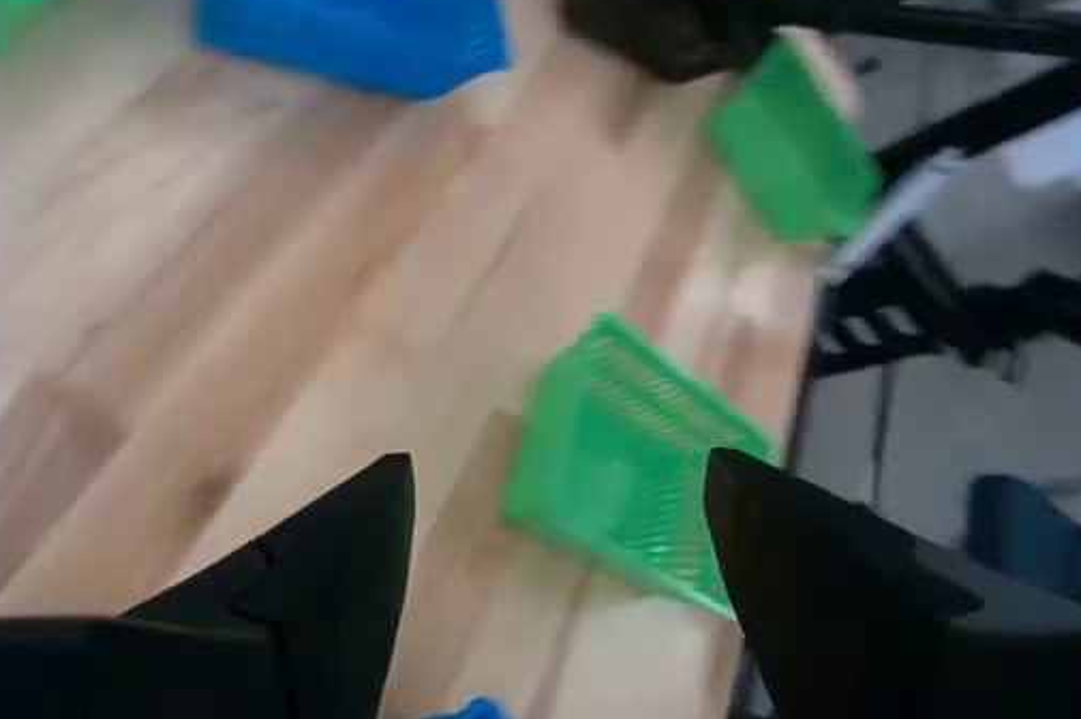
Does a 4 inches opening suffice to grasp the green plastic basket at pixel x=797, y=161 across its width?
No

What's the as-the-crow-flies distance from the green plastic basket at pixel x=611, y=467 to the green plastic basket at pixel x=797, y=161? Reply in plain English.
The green plastic basket at pixel x=611, y=467 and the green plastic basket at pixel x=797, y=161 sit about 12.9 inches from each other.

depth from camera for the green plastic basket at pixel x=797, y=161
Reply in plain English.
By my estimate, the green plastic basket at pixel x=797, y=161 is 22.2 inches from the camera.

